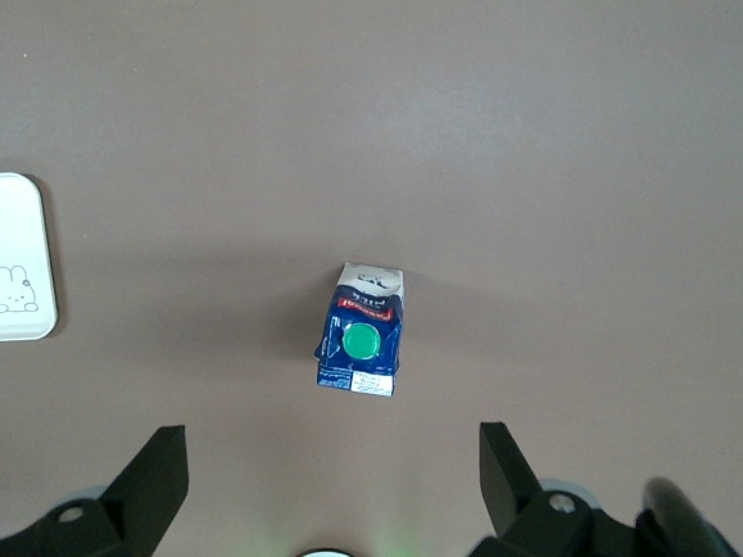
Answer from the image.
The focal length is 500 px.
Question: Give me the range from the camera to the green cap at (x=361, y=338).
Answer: Approximately 44.6 centimeters.

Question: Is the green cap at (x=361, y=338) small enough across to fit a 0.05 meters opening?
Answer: yep

